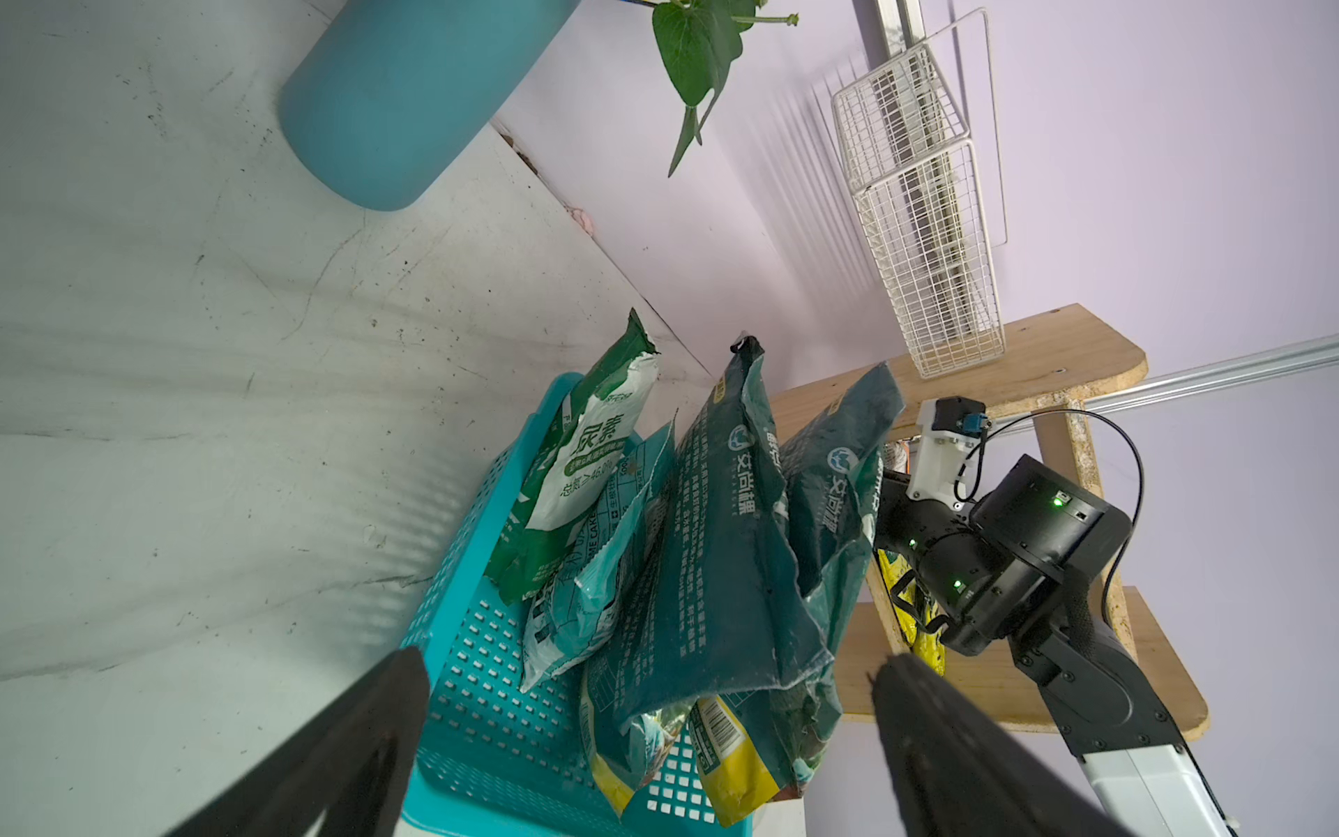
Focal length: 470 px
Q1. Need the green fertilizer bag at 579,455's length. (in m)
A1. It comes to about 0.211 metres.

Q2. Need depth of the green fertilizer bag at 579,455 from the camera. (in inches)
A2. It's roughly 11.5 inches from the lens.

